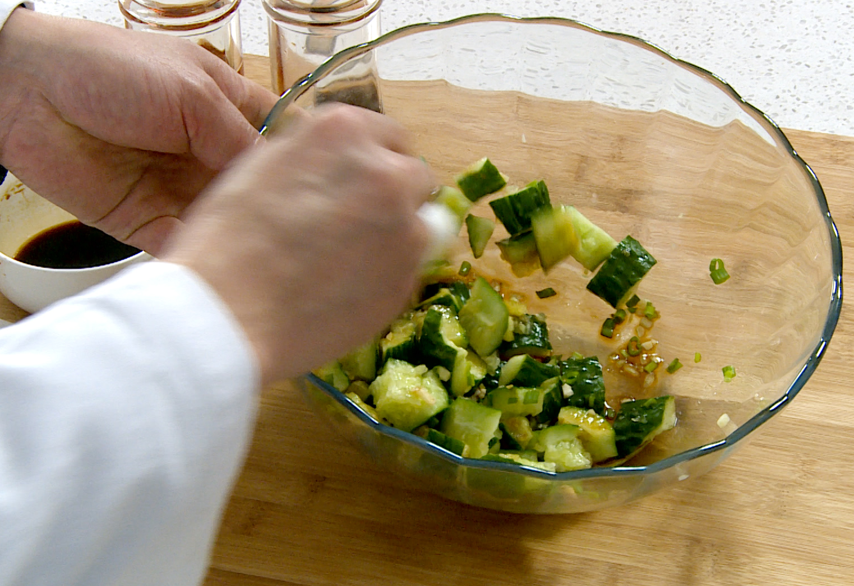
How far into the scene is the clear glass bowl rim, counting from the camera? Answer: 47.0 cm
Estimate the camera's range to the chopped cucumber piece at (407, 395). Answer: 52.2 cm
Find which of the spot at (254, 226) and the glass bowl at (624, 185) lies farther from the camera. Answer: the glass bowl at (624, 185)
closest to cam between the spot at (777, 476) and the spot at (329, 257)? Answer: the spot at (329, 257)
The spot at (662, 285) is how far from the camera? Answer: 62.5 cm
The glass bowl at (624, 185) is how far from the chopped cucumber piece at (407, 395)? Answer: 19.2 cm
